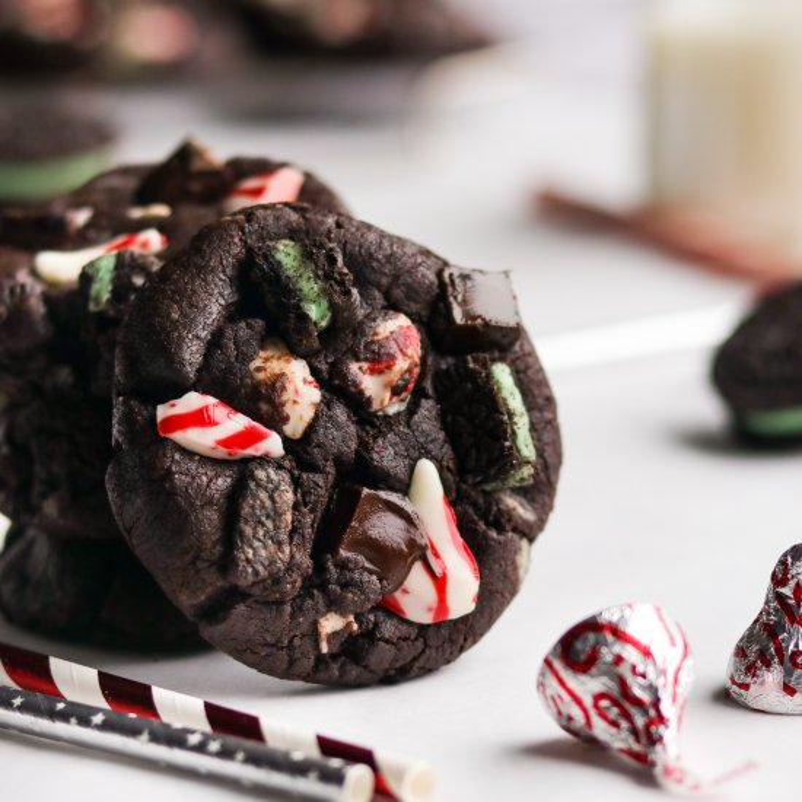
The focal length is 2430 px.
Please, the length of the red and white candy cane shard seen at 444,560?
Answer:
24 mm
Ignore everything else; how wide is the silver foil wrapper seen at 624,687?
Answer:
21 mm
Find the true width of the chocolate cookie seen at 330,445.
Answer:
73 mm
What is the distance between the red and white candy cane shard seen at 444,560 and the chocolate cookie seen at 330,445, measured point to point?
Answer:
25 mm
